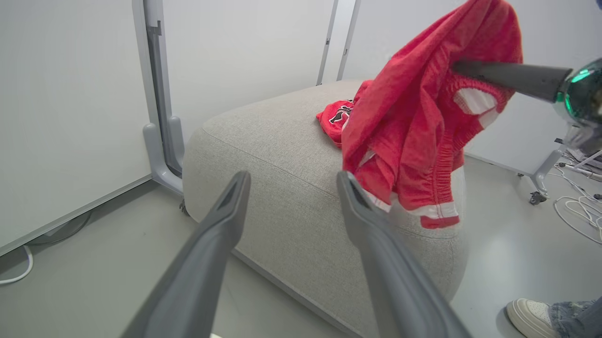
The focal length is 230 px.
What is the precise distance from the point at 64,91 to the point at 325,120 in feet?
1.782

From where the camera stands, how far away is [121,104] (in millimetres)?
559

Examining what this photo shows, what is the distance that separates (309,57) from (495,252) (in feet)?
4.025

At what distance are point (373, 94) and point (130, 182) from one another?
731 mm

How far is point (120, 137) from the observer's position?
1.928 ft

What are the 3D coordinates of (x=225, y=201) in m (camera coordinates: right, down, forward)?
(-0.029, 0.015, 0.087)

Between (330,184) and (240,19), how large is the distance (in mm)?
727

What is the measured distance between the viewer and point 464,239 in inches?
12.92

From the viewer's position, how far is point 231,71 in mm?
842

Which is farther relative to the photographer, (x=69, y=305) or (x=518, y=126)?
(x=518, y=126)

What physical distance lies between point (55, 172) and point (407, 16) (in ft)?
4.847

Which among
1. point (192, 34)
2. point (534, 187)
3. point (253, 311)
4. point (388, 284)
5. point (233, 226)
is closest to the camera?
point (388, 284)

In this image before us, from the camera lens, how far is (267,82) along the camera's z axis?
3.506 ft

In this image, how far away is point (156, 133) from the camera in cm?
67.3

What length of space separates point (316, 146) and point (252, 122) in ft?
0.502

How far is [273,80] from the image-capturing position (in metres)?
1.096

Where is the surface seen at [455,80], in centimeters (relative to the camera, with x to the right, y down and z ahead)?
(13.6, -7.3, 20.0)

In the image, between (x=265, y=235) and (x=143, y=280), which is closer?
(x=265, y=235)

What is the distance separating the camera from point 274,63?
1046 mm

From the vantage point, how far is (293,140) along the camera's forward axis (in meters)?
0.431

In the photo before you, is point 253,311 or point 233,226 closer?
point 233,226

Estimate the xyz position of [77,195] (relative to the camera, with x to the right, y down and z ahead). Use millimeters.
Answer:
(-555, 80, 543)

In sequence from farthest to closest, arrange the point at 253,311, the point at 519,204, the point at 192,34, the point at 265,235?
the point at 519,204, the point at 192,34, the point at 253,311, the point at 265,235
